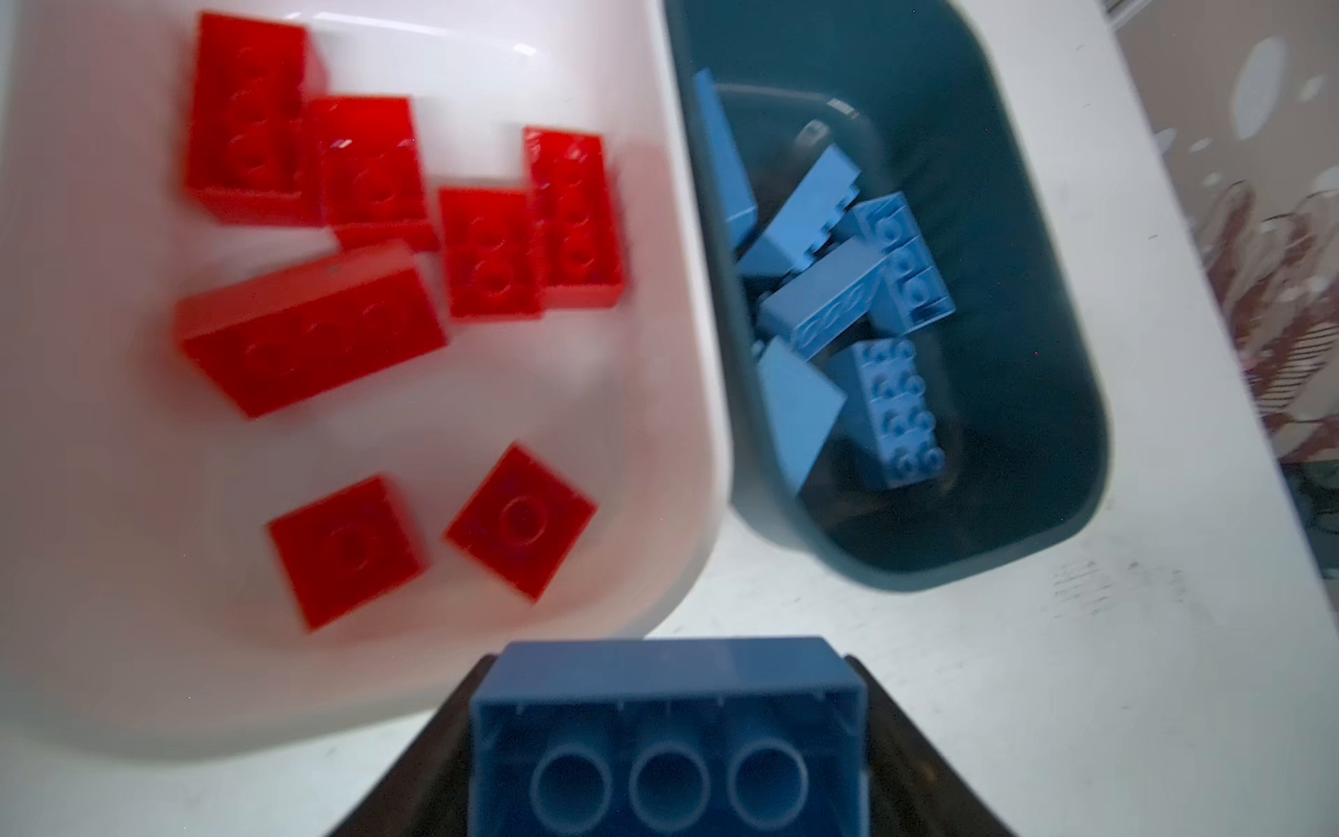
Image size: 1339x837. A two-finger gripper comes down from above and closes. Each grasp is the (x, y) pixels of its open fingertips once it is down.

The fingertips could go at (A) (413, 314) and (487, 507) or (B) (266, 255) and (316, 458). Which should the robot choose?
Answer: B

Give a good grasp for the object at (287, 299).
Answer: [[322, 222], [386, 448]]

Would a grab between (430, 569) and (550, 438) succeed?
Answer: Yes

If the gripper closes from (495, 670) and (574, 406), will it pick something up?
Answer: No

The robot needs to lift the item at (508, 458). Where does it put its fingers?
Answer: [[429, 518], [600, 497]]

